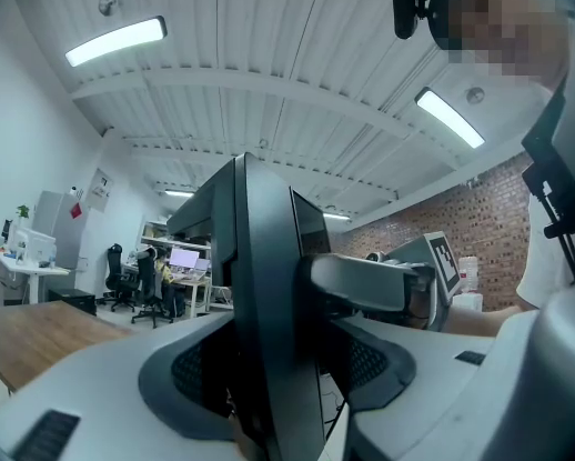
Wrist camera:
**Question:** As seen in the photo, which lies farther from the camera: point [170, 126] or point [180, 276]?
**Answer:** point [180, 276]

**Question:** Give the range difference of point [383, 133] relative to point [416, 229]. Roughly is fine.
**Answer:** -3 feet

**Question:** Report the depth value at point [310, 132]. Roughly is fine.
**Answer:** 7 feet

